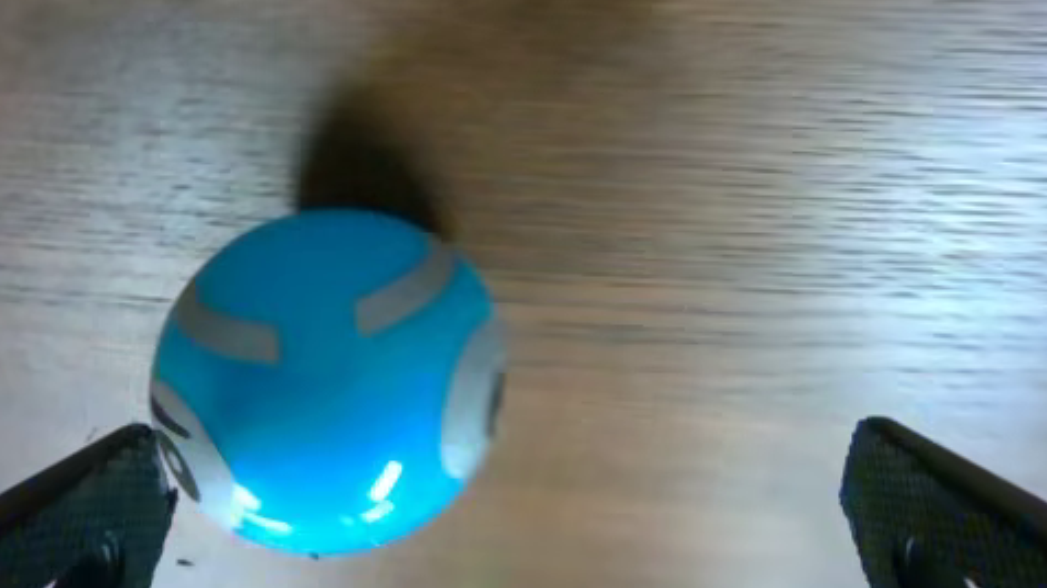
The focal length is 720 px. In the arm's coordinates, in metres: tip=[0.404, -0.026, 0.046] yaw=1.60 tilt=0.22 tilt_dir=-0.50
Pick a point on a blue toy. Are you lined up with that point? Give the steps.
Blue toy: pixel (328, 369)
Where the gripper would land: (540, 213)
Offset right in the image ≈ -0.026 m
Offset up in the image ≈ 0.006 m, after correcting for the viewing angle (in raw pixels, the point is below the landing spot)
Image right, in the arm's axes = (cos(yaw), sin(yaw)) = (cos(1.60), sin(1.60)) = (-0.029, 1.000)
Image up, in the arm's axes = (-sin(yaw), cos(yaw)) = (-1.000, -0.029)
Move = offset right × image right + offset up × image up = -0.026 × (-0.029, 1.000) + 0.006 × (-1.000, -0.029) = (-0.005, -0.026) m
Target = tip + move = (0.404, -0.026) + (-0.005, -0.026) = (0.399, -0.052) m
Distance to move = √((-0.005)² + (-0.026)²) = 0.026 m
Lined up (within 0.02 m)? 0.026 ≥ 0.02, so no
